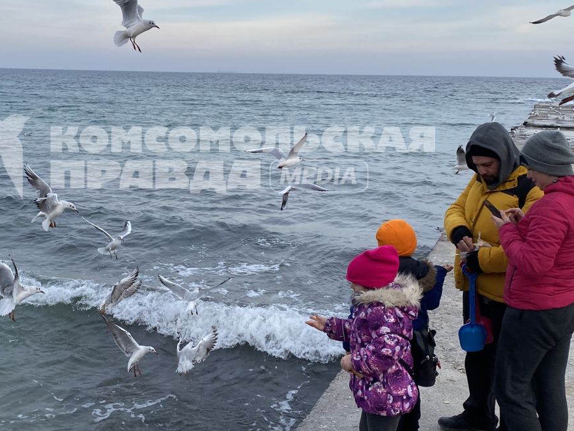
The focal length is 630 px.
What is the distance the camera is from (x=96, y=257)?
9.94m

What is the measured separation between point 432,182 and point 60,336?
11823mm

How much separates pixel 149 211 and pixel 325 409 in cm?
926

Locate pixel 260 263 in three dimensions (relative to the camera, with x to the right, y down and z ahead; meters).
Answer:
(-0.42, 0.72, 9.77)

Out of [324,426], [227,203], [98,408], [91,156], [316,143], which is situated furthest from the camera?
[316,143]

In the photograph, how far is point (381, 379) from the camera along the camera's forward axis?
3.10 meters

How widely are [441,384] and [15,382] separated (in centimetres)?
399

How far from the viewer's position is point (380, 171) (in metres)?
18.4

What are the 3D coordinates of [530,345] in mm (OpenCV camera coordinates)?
(1072, 570, 3129)

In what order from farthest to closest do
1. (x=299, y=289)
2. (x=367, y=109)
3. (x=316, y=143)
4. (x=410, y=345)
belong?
(x=367, y=109) > (x=316, y=143) > (x=299, y=289) > (x=410, y=345)

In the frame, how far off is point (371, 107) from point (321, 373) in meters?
46.7

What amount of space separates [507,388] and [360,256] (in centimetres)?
89

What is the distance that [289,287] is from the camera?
870 centimetres

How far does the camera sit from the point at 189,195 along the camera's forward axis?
14.5 meters

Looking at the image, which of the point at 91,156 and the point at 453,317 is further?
the point at 91,156

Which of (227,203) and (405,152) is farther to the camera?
(405,152)

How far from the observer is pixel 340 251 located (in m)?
10.4

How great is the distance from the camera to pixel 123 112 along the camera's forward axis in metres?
40.4

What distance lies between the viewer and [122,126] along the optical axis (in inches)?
1252

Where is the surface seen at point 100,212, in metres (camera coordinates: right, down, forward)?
(-3.88, -0.04, 12.81)

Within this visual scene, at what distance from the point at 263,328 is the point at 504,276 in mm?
3828

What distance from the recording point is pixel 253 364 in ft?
21.3

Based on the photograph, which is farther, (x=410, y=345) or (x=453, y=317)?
(x=453, y=317)
